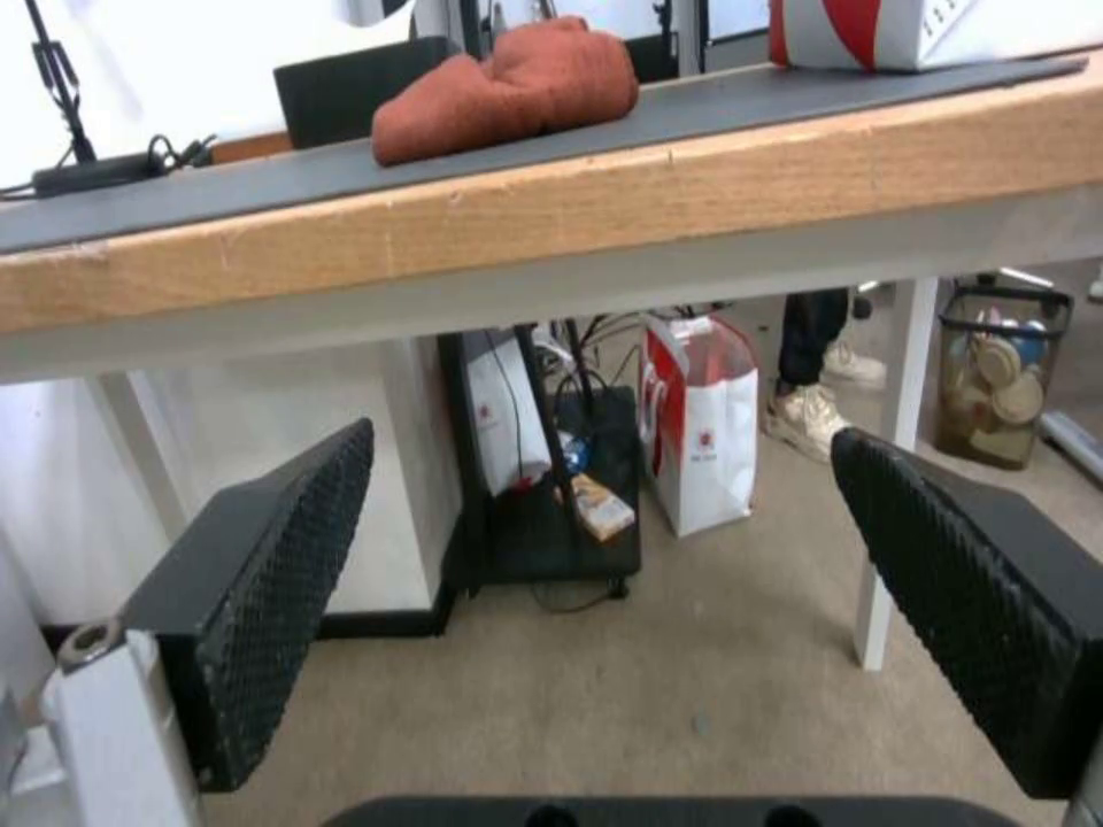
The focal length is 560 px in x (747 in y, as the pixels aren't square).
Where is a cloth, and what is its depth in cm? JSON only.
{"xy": [814, 323], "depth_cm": 148.2}
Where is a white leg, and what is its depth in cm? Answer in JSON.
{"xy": [913, 314], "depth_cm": 75.9}
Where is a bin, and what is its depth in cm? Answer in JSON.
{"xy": [1001, 331], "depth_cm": 127.3}
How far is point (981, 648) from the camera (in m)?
0.083
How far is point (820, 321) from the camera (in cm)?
147.7
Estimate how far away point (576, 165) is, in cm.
19.8
